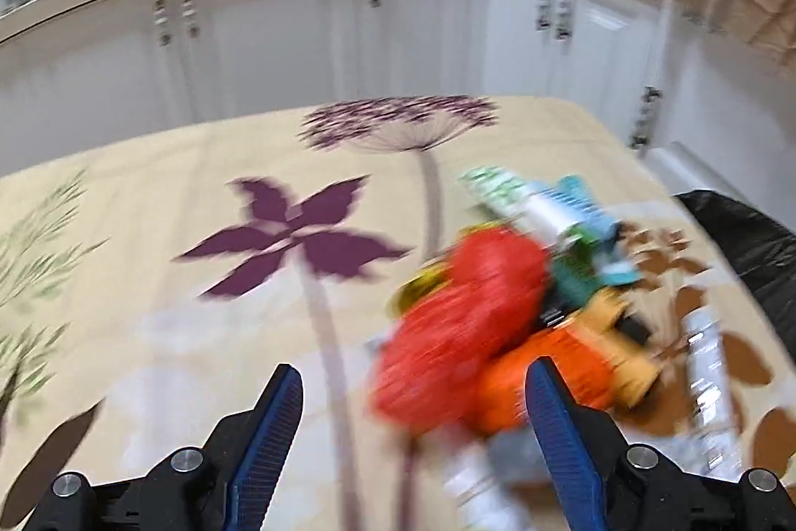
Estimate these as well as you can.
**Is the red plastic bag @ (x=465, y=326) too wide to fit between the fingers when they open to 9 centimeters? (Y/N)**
N

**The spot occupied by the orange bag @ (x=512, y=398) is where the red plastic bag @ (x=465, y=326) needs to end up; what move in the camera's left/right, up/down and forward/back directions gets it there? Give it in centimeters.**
right 1.7 / down 2.6 / back 0.3

